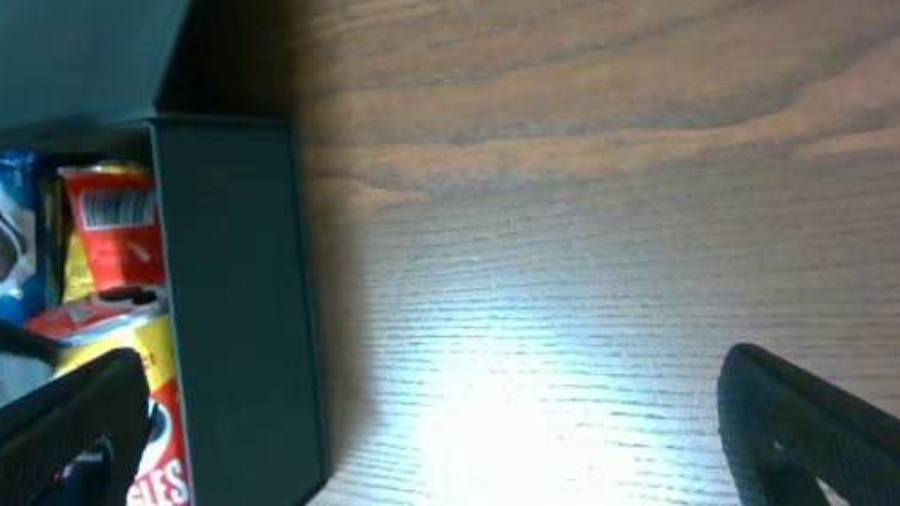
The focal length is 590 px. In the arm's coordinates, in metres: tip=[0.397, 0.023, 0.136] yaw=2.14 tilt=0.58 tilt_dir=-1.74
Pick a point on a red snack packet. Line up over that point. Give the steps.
Red snack packet: at (109, 187)
Where the gripper would land: (591, 252)
Offset right in the image ≈ -0.218 m
Offset up in the image ≈ 0.019 m
Image right, in the arm's axes = (cos(yaw), sin(yaw)) = (cos(2.14), sin(2.14)) = (-0.539, 0.842)
Image up, in the arm's axes = (-sin(yaw), cos(yaw)) = (-0.842, -0.539)
Move = offset right × image right + offset up × image up = -0.218 × (-0.539, 0.842) + 0.019 × (-0.842, -0.539) = (0.102, -0.194) m
New position = tip + move = (0.397, 0.023) + (0.102, -0.194) = (0.499, -0.171) m
Length of the move = √(0.102² + (-0.194)²) = 0.219 m
Lined up before the move (within 0.02 m)? 0.219 ≥ 0.02, so no
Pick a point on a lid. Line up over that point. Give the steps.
Lid: at (53, 58)
Where the gripper would land: (591, 252)
Offset right in the image ≈ -0.226 m
Offset up in the image ≈ 0.078 m
Image right, in the arm's axes = (cos(yaw), sin(yaw)) = (cos(2.14), sin(2.14)) = (-0.539, 0.842)
Image up, in the arm's axes = (-sin(yaw), cos(yaw)) = (-0.842, -0.539)
Move = offset right × image right + offset up × image up = -0.226 × (-0.539, 0.842) + 0.078 × (-0.842, -0.539) = (0.056, -0.232) m
New position = tip + move = (0.397, 0.023) + (0.056, -0.232) = (0.453, -0.209) m
Length of the move = √(0.056² + (-0.232)²) = 0.239 m
Lined up before the move (within 0.02 m)? 0.239 ≥ 0.02, so no
